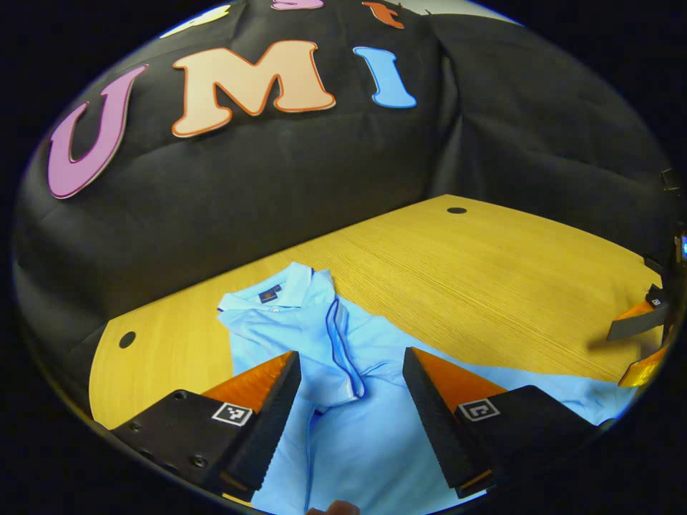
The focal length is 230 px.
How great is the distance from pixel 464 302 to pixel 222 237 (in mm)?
437

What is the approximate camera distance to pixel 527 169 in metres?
0.447

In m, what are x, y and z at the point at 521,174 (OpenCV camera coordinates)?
(0.524, -0.287, 0.483)

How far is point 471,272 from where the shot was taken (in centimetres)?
29.4

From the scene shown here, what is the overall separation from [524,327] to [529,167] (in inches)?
21.89

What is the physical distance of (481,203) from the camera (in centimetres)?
57.3

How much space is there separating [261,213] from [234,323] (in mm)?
254

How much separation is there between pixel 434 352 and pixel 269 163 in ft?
1.437

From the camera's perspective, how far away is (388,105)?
438 millimetres

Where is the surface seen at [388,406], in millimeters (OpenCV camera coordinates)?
(35, 136, 145)

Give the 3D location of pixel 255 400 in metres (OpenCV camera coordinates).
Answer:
(-0.040, 0.072, 0.078)

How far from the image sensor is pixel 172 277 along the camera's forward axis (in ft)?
1.269

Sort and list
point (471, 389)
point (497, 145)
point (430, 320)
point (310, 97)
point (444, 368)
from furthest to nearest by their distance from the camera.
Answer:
1. point (497, 145)
2. point (310, 97)
3. point (430, 320)
4. point (444, 368)
5. point (471, 389)

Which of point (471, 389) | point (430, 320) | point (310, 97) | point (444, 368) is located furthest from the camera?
point (310, 97)

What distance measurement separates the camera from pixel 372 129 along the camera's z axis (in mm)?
453

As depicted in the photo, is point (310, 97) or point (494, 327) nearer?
point (494, 327)

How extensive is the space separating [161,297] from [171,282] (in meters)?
0.052

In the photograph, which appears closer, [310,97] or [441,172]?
[310,97]

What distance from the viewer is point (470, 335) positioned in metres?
0.199

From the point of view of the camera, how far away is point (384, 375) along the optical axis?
172mm

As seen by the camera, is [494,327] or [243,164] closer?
[494,327]

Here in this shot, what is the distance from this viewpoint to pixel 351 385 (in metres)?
0.161

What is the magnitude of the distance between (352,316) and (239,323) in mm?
155
